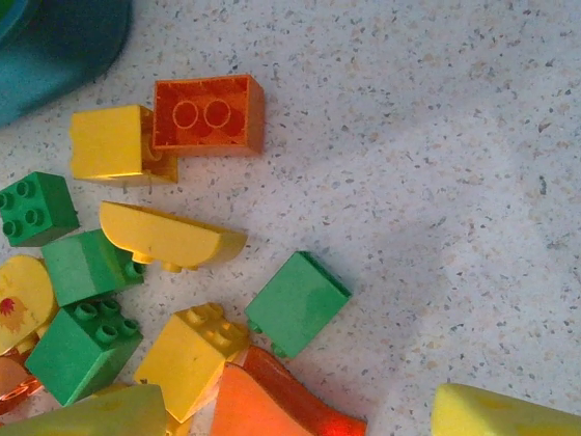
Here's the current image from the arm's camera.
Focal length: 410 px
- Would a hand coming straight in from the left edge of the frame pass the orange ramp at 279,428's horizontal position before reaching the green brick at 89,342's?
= no
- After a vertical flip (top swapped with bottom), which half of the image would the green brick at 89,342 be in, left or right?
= left
